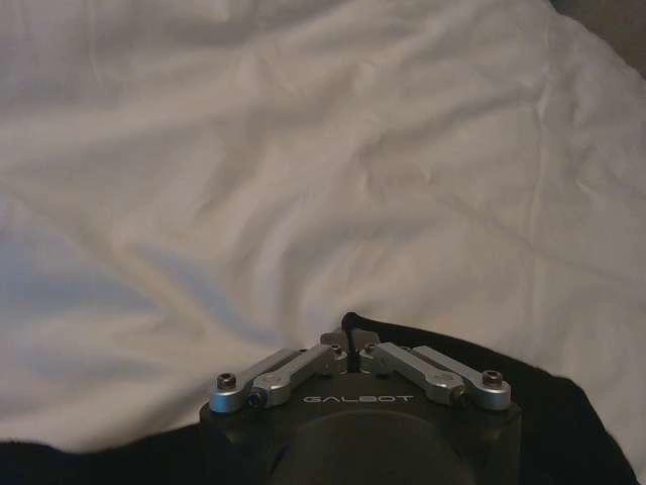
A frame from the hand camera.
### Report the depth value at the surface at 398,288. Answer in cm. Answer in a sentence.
From the viewpoint of this photo, the surface at 398,288 is 25.5 cm away.

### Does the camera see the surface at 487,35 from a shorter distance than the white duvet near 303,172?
No.

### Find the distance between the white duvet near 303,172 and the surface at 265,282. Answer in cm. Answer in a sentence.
A string stretched from the white duvet near 303,172 to the surface at 265,282 would measure 9.2 cm.

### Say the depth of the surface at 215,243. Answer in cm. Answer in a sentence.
The surface at 215,243 has a depth from the camera of 21.0 cm.

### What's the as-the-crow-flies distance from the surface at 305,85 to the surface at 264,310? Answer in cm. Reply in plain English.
Straight-line distance, the surface at 305,85 to the surface at 264,310: 22.0 cm.

